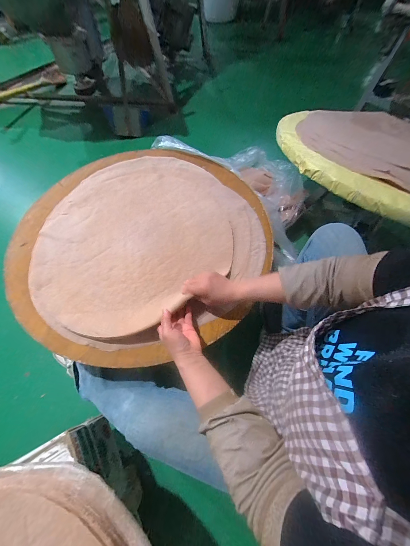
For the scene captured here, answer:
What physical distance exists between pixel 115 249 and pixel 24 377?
59.2cm

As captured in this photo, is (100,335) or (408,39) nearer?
(100,335)

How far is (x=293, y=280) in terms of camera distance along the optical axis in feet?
1.382

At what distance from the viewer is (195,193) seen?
69.2 centimetres

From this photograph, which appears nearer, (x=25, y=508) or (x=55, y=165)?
(x=25, y=508)

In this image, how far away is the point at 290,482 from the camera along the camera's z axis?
0.240 metres

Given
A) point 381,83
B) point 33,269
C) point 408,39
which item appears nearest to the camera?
point 33,269

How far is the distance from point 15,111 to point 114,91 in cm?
61.7

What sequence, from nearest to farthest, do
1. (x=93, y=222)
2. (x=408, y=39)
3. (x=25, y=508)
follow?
1. (x=25, y=508)
2. (x=93, y=222)
3. (x=408, y=39)

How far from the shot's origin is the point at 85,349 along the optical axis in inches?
18.21

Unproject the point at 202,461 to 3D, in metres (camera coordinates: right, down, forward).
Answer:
(-0.005, 0.334, 0.364)

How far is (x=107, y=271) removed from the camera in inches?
21.22

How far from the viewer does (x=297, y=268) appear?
434mm

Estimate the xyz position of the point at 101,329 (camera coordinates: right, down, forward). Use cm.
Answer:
(-23.4, 12.8, 46.7)

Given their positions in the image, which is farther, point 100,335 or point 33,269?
point 33,269

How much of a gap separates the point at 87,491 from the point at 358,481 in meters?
0.471

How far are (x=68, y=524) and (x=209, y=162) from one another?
0.964 meters

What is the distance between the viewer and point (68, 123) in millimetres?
1397

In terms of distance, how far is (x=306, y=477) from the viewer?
0.219 metres

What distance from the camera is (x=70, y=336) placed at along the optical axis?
1.546 ft

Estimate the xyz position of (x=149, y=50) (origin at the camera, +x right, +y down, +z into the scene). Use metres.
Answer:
(-0.298, -1.205, 1.107)

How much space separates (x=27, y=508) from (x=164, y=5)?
2028 mm

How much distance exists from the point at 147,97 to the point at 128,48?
0.255 metres
